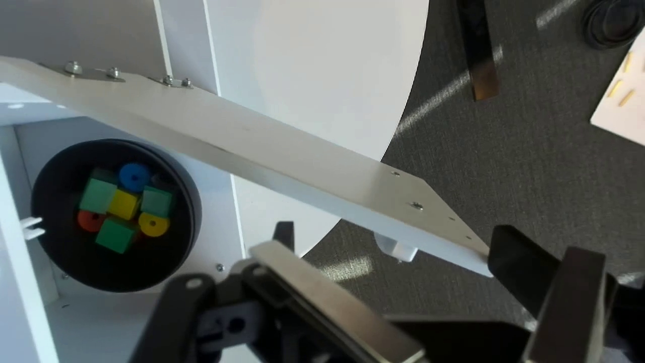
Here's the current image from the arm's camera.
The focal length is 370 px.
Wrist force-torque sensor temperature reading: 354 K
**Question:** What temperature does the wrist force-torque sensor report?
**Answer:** The wrist force-torque sensor reports 354 K.

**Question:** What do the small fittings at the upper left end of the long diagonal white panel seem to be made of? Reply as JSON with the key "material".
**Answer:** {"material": "metal"}

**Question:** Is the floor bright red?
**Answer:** No, it's dark grey.

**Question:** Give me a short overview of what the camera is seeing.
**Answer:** The camera looks down past dark gripper fingers at white furniture, including an open compartment holding a round black container of small colourful pieces. A long white panel with metal fittings runs diagonally across the view. Behind it are a curved white surface and a dark grey floor with a few items on it.

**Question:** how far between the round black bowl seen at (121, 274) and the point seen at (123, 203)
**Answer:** approximately 0.3 ft

